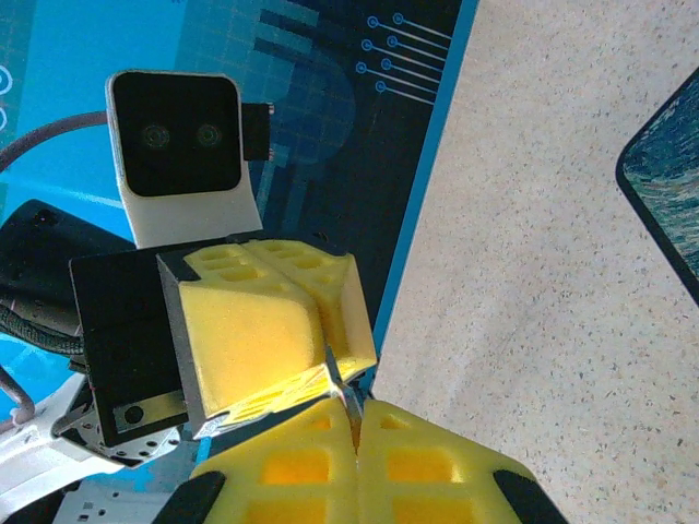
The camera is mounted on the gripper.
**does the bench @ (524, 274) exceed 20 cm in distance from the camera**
Yes.

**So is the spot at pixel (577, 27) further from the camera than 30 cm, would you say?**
Yes.

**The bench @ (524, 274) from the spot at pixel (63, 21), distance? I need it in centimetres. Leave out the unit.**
69.0

